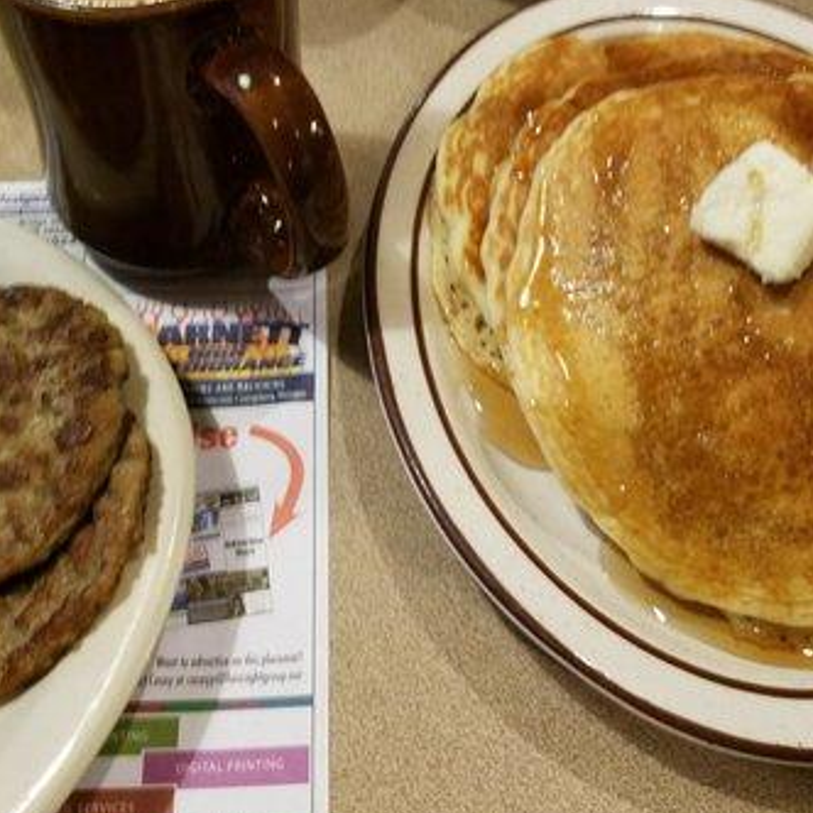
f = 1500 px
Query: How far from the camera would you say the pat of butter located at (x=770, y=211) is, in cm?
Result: 37.4 centimeters
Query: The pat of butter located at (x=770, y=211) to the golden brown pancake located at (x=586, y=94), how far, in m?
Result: 0.075 meters
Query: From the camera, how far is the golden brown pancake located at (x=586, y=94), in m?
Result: 0.425 meters
